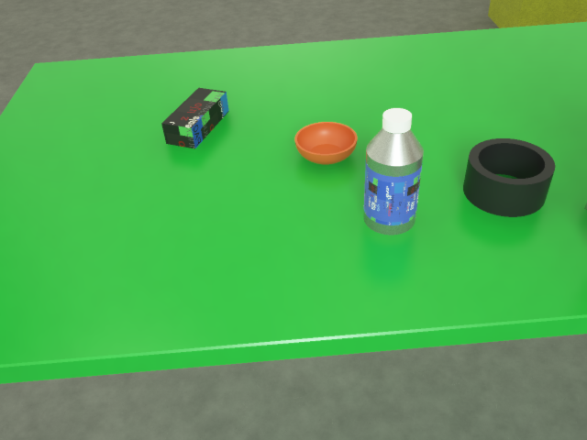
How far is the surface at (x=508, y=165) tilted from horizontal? 90 degrees.
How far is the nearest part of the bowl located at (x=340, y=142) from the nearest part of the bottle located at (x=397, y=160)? 85 mm.
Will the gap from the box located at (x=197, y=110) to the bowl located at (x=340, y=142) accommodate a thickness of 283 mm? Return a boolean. False
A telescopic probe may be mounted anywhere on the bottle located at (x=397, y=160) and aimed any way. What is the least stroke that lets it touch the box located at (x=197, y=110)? 279 mm.
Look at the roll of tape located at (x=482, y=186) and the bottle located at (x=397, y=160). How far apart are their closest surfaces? 74 mm.
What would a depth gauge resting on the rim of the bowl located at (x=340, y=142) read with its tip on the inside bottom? 25 mm.
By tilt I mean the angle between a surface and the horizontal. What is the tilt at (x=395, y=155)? 57 degrees.
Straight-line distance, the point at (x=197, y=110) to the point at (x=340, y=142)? 218 mm.
